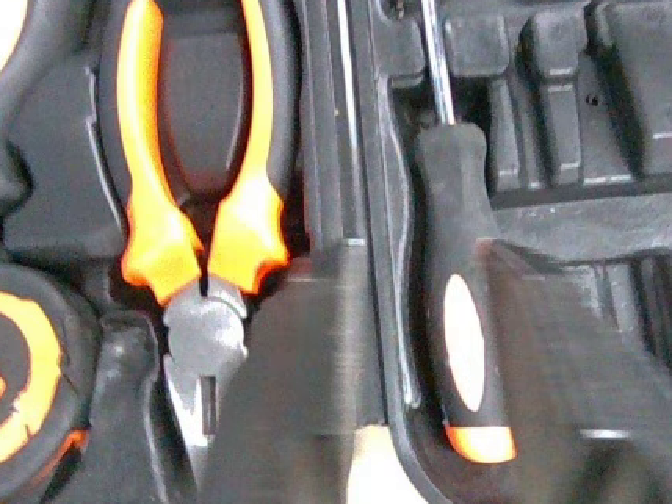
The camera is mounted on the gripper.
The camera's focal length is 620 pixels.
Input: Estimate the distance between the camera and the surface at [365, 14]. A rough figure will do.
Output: 159 mm
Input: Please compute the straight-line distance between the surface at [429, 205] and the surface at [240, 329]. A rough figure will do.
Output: 53 mm
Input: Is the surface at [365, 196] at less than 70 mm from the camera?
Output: No
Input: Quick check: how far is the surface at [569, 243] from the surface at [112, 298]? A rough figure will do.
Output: 114 mm
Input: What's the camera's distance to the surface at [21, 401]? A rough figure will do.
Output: 141 mm
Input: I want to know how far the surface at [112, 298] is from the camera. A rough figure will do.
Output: 155 mm
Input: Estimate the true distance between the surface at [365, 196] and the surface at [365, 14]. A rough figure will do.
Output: 49 mm
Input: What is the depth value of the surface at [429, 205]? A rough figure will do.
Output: 150 mm
